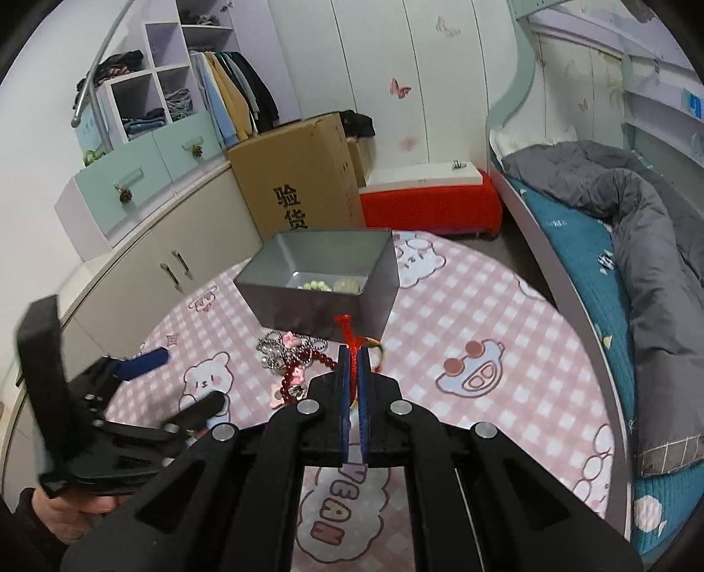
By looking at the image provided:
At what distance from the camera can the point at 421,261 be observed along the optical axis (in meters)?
0.316

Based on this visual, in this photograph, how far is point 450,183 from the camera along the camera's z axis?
1.303 meters

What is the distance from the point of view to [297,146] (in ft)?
3.039

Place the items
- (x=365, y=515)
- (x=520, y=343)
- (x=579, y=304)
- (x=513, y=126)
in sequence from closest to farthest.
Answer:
(x=365, y=515), (x=520, y=343), (x=579, y=304), (x=513, y=126)

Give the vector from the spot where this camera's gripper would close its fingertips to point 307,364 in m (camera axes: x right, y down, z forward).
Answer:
(-0.042, 0.036, 0.117)

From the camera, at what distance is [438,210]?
1.373m

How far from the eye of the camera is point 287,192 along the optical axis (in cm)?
107.6

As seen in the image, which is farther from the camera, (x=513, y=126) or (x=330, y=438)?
(x=513, y=126)

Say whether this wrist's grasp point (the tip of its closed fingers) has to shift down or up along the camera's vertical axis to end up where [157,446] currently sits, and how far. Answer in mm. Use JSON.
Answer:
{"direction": "down", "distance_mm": 54}

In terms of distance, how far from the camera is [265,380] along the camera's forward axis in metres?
0.244

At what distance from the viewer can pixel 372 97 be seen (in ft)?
4.336

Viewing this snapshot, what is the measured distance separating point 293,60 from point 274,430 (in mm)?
1825

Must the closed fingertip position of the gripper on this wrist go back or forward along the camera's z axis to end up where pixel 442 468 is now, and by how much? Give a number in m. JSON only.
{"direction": "back", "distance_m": 0.077}

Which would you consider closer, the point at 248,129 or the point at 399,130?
the point at 248,129

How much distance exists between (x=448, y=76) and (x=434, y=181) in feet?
2.212

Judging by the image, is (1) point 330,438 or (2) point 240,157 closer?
(1) point 330,438

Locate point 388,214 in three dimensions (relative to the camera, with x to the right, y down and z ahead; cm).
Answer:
(20.3, -39.8, 144.6)

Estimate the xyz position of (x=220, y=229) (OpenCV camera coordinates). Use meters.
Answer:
(-0.540, -0.238, 1.014)

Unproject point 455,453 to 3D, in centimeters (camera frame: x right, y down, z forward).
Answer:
(3.0, 4.8, 6.3)

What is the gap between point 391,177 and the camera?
1455mm

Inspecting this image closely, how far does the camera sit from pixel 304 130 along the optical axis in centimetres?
87.5

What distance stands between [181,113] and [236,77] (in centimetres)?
38.2

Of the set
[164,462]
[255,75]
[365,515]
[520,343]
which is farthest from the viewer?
[255,75]

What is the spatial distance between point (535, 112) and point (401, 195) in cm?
106.0

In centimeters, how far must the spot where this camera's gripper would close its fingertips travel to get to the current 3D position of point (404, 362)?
11.1

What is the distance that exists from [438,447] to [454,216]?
58.53 inches

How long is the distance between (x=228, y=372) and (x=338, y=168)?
95.3 cm
